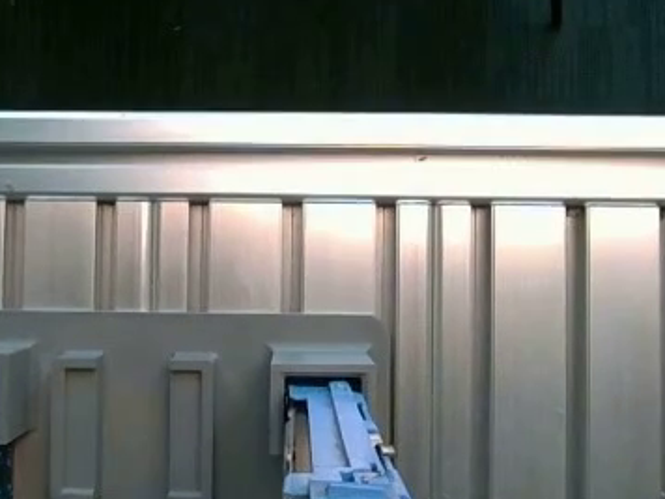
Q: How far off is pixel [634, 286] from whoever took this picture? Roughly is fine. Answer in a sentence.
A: Looking through the camera, pixel [634, 286] is about 32 cm away.
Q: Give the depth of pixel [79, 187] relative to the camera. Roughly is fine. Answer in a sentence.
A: From where the picture was taken, pixel [79, 187] is about 30 cm away.
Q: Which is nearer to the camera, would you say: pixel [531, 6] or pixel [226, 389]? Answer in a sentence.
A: Depth-wise, of pixel [531, 6] and pixel [226, 389], the nearer is pixel [226, 389].
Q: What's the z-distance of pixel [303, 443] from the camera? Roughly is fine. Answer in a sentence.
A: Pixel [303, 443] is at a depth of 21 cm.
